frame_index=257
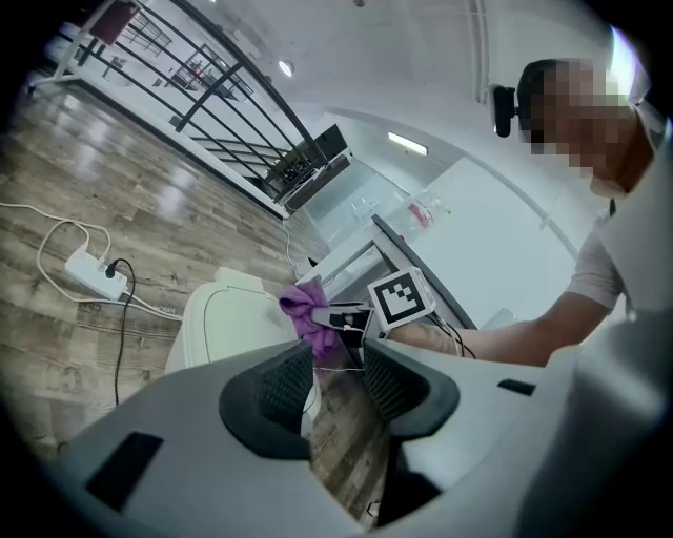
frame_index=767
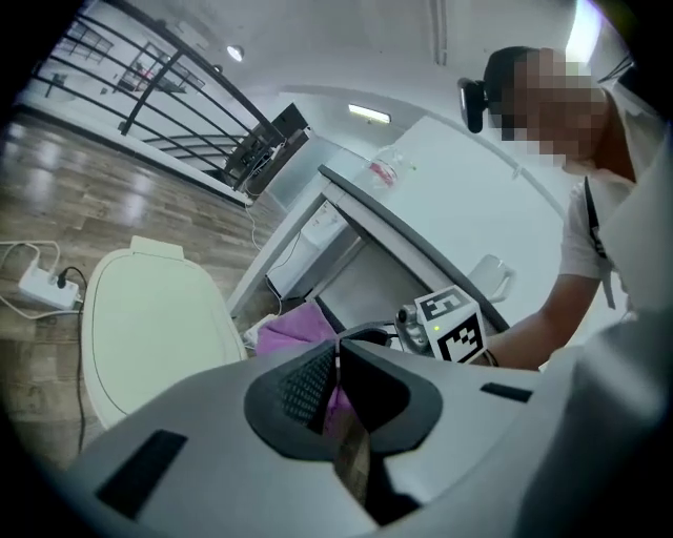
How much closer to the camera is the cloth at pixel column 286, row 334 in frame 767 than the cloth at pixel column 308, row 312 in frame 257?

9 cm

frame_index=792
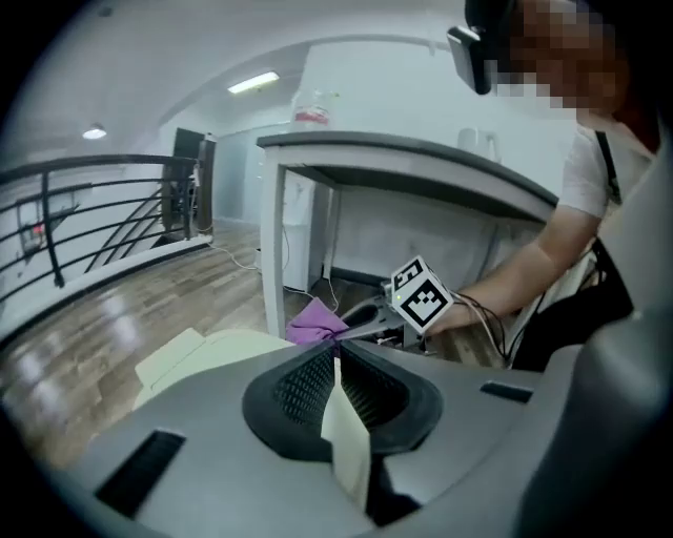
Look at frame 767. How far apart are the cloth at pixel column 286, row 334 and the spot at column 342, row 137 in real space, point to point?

about 495 cm

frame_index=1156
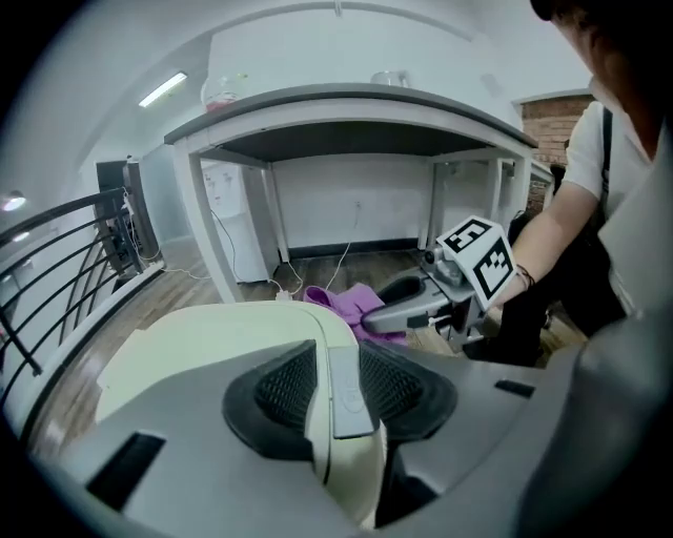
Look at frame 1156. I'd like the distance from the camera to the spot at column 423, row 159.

about 94 cm

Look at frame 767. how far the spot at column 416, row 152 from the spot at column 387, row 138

about 254 cm

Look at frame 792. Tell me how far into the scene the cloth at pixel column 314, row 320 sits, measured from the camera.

about 27 cm

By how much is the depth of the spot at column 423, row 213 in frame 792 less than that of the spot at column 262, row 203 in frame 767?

187 cm

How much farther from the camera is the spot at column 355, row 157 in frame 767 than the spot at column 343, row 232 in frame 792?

248 cm

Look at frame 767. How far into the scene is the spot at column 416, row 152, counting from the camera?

about 113 cm

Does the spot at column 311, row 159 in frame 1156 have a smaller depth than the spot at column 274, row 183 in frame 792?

no

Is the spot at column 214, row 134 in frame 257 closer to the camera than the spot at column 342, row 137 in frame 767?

yes

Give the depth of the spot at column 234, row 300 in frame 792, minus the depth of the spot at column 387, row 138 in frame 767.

-206 cm

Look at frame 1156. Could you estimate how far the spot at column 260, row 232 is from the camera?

about 90 cm

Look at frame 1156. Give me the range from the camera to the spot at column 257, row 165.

about 75 cm

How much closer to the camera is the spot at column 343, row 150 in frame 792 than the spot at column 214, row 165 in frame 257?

91 cm

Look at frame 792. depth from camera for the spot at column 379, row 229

about 109 cm

